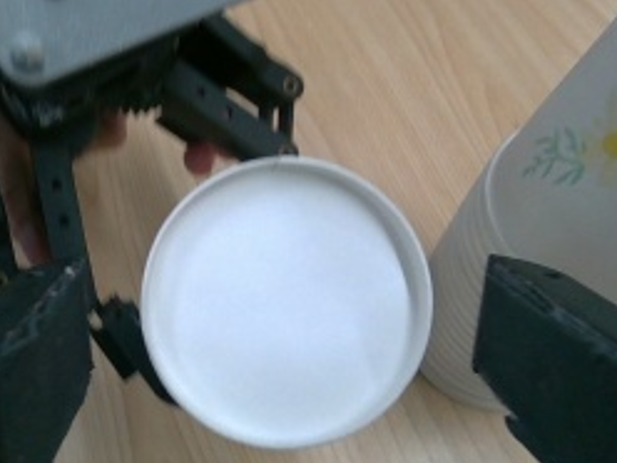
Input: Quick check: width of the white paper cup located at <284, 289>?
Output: I'd put it at 80 millimetres.
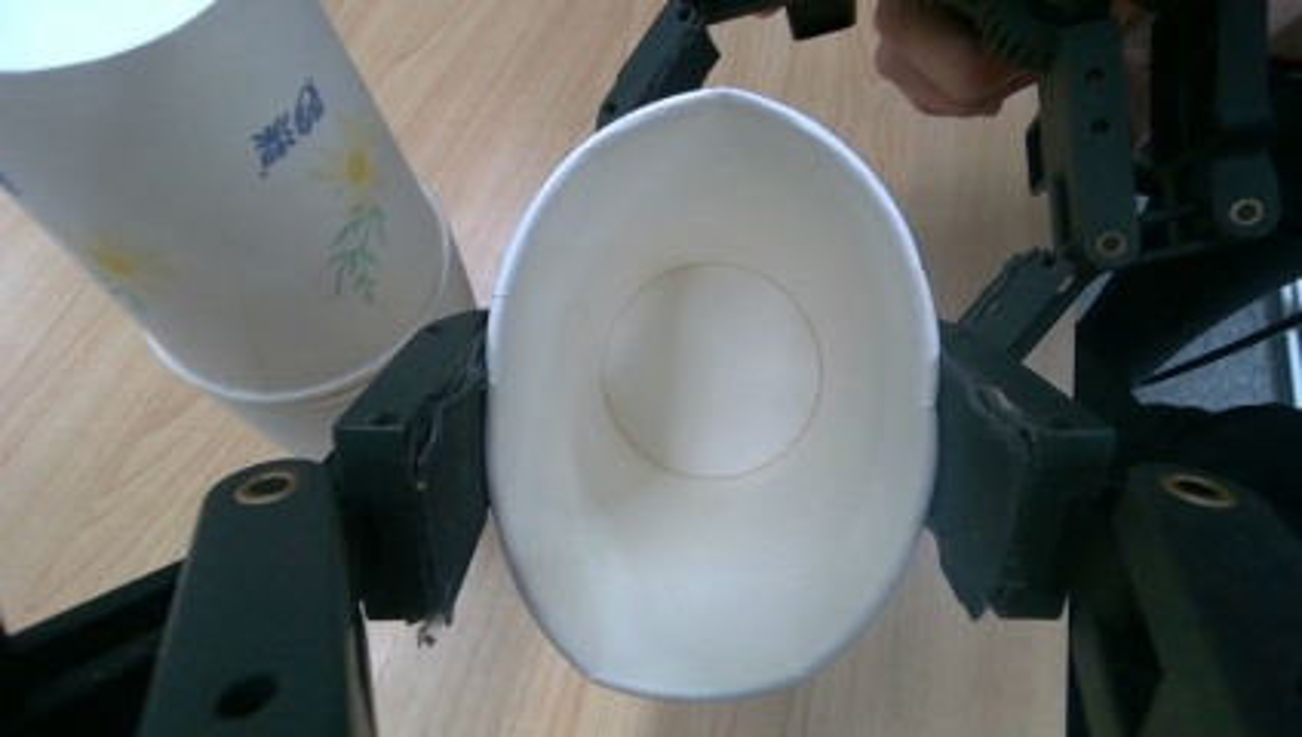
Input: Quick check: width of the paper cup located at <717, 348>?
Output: I'd put it at 60 millimetres.
